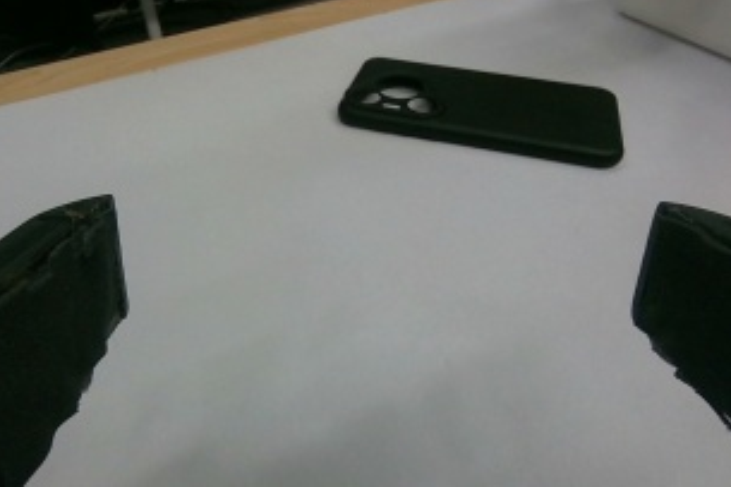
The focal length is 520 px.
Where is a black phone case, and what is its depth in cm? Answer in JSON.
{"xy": [523, 116], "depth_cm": 30.7}
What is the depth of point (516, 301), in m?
0.22
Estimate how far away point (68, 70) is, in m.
0.41
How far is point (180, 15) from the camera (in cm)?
197.5
